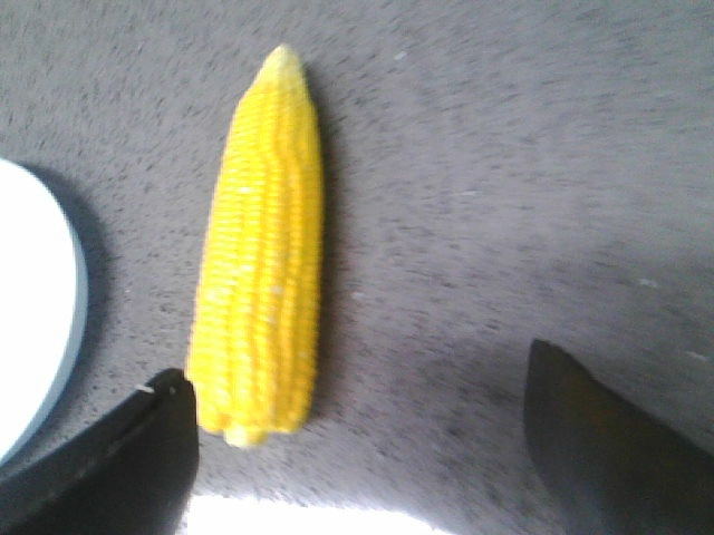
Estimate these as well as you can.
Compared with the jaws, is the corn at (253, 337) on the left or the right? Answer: left
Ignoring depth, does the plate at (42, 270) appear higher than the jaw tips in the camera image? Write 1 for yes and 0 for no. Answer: 1
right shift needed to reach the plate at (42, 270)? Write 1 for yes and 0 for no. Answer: 0
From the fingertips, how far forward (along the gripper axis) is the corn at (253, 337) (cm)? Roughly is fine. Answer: about 9 centimeters
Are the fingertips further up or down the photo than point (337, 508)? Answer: up
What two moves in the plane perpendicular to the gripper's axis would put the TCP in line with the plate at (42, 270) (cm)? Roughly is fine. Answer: left: 16 centimeters, down: 4 centimeters
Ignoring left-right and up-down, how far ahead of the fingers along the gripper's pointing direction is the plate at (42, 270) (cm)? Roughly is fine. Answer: about 16 centimeters
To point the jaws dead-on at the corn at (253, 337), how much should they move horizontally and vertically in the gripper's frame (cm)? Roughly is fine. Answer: left: 4 centimeters, down: 3 centimeters
